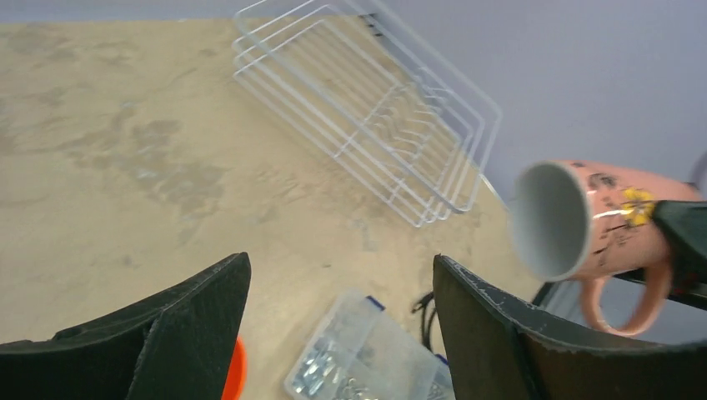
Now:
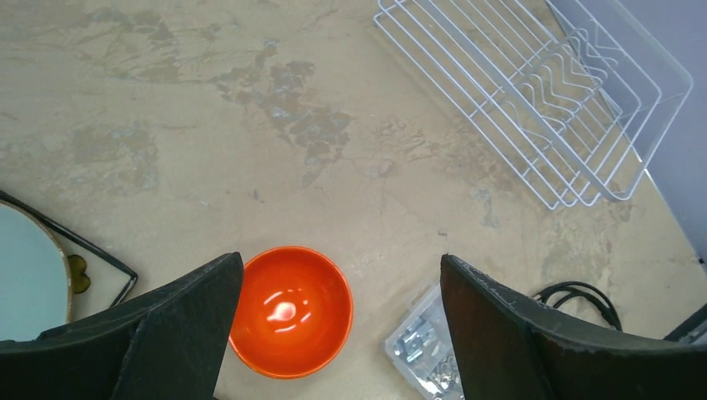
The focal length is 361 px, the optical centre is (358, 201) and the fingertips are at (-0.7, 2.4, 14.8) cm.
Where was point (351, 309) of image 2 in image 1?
[244, 359]
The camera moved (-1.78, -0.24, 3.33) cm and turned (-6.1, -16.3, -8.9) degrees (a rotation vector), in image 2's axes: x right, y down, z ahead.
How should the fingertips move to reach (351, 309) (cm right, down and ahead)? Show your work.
Same point in image 1: (244, 359)
Lens distortion: small, but the shift is too small to rely on once the turn is undone
Depth by eye ≈ 32.7 cm
Right of the camera = (x - centre x) · depth / focal length = (351 - 358) · 32.7 / 361 = -0.6 cm
Down from the camera = (y - centre y) · depth / focal length = (309 - 201) · 32.7 / 361 = 9.8 cm
From the fingertips = (right, down, depth) - fingertips = (-0.6, 9.8, 32.7) - (-0.7, 2.4, 14.8) = (0.1, 7.4, 17.9) cm
Would closing now pinch that exact spot? no
